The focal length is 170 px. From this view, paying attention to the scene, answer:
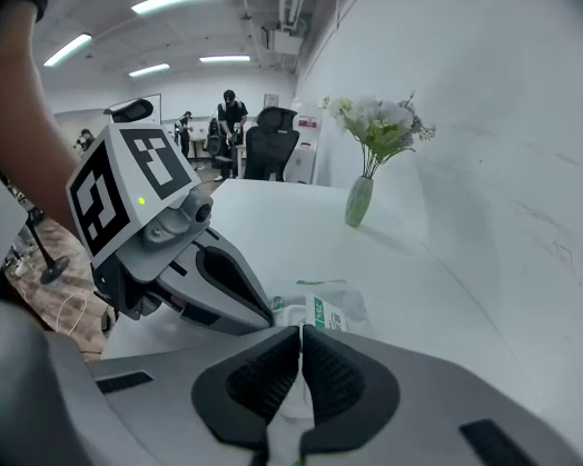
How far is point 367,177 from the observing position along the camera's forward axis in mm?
395

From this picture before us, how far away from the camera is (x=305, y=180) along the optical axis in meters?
1.942

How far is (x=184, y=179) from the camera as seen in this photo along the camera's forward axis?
12.2 centimetres

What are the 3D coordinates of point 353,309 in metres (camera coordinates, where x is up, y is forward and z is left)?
(-0.086, 0.171, -0.069)

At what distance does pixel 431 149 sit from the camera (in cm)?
38.7

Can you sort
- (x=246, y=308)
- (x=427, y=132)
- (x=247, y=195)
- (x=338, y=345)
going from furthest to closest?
(x=247, y=195)
(x=427, y=132)
(x=246, y=308)
(x=338, y=345)

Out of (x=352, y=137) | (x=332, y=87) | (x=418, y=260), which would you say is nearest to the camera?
(x=418, y=260)

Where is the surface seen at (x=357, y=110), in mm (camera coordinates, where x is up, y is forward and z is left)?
(233, 267, -122)

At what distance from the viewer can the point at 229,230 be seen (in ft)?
1.226

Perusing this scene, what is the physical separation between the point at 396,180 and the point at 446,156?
21.6 centimetres

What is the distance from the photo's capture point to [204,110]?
14.098 ft

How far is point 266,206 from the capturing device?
50.8 centimetres

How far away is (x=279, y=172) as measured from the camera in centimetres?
163.9

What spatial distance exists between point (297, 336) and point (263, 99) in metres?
6.077

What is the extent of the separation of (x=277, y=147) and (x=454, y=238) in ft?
4.711

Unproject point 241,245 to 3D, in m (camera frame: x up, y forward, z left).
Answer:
(-0.024, 0.333, 0.100)

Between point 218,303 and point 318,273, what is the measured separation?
0.200 meters

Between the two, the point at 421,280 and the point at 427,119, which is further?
the point at 427,119

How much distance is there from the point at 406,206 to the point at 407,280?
32.2 cm

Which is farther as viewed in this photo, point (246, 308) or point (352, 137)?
point (352, 137)

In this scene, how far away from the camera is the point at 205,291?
11.5cm

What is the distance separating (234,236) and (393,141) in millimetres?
398

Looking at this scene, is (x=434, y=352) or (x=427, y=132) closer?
(x=434, y=352)
